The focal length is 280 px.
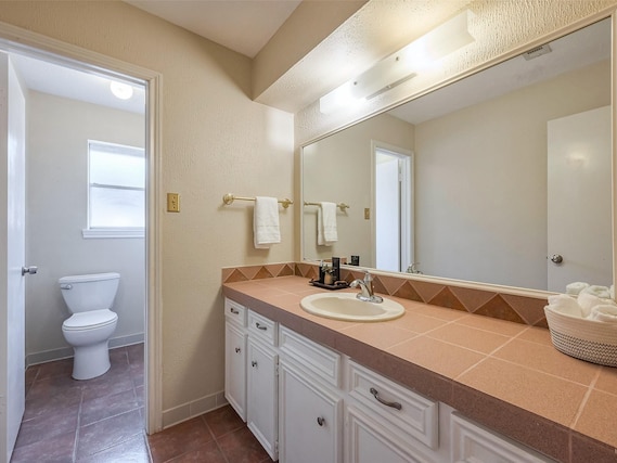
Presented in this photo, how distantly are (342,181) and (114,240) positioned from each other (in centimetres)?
225

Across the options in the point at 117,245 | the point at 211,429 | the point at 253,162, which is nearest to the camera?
the point at 211,429

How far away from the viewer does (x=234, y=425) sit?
160cm

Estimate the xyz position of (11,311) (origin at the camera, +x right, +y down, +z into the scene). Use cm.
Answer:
(-139, 38, 137)

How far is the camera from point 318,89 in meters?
1.75

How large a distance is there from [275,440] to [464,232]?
1.25 meters

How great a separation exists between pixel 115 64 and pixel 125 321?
2292 millimetres

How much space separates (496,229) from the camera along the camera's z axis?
1.06m

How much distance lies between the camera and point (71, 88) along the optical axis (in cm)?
233

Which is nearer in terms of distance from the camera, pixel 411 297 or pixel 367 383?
pixel 367 383

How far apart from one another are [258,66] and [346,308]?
5.31ft

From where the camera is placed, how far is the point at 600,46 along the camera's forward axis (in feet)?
2.59

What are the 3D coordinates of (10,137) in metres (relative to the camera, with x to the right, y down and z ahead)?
(-1.41, -0.45, 1.39)

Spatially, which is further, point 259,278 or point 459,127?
point 259,278

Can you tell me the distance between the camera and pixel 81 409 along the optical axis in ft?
5.82

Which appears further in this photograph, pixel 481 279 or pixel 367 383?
pixel 481 279

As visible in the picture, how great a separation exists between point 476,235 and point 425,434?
775 millimetres

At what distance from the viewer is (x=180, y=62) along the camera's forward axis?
1.65m

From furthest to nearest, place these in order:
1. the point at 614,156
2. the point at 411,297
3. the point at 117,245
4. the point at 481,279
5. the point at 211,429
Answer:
the point at 117,245, the point at 211,429, the point at 411,297, the point at 481,279, the point at 614,156

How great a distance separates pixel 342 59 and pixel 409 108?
444 mm

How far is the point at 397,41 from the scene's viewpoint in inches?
50.0

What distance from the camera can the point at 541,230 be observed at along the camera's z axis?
3.08ft

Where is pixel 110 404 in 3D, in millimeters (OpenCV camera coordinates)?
(-1251, 1100, 1822)
